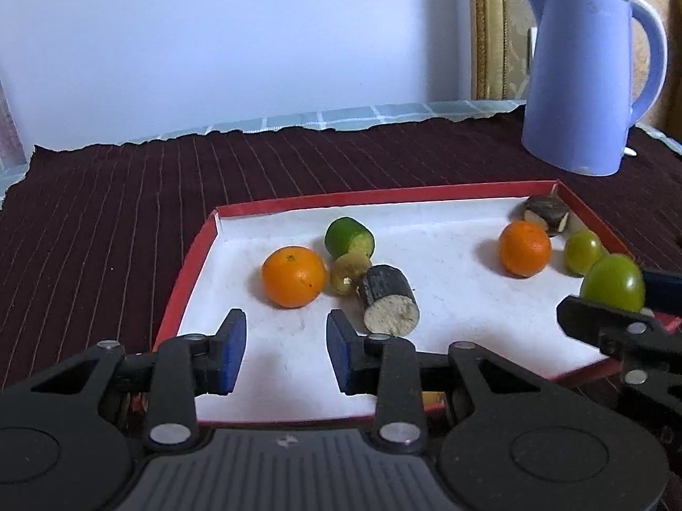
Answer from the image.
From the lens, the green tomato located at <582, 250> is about 22.4 centimetres away.
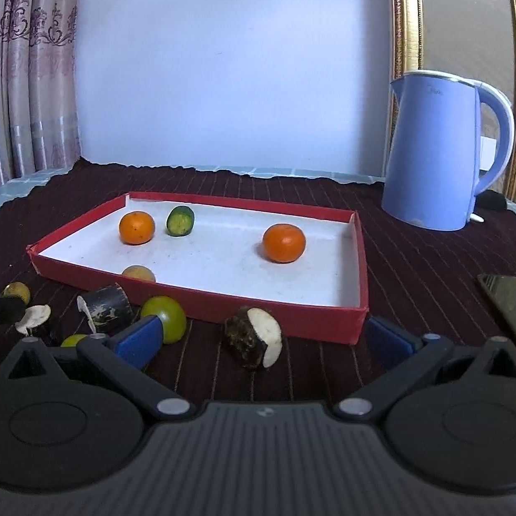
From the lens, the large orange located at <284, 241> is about 29.0 centimetres away.
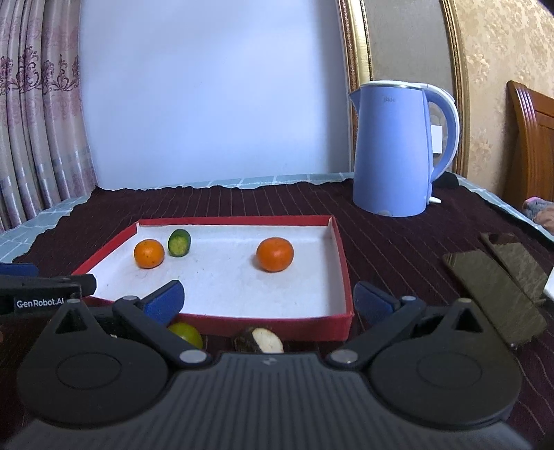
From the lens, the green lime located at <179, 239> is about 33.0 centimetres away.
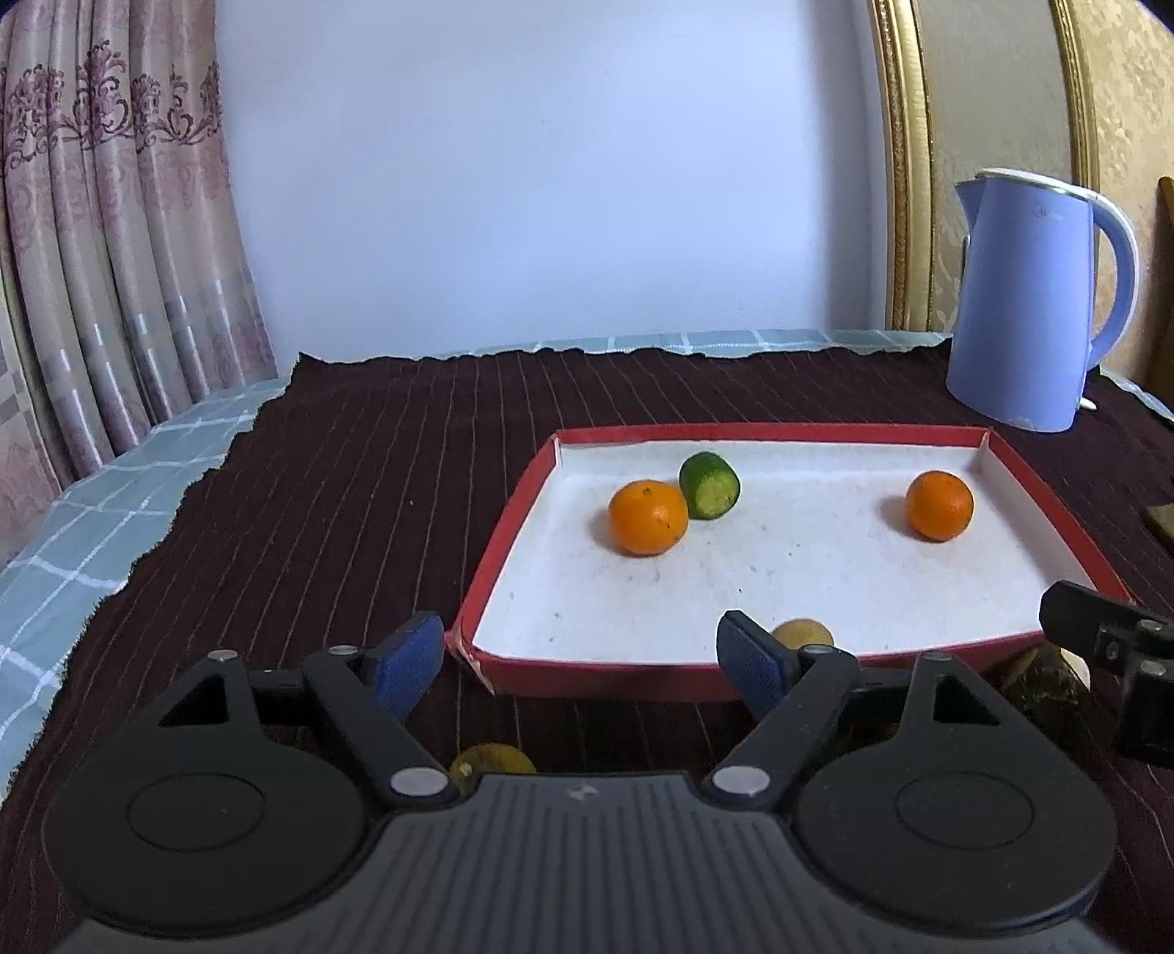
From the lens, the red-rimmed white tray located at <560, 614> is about 25.8 centimetres away.
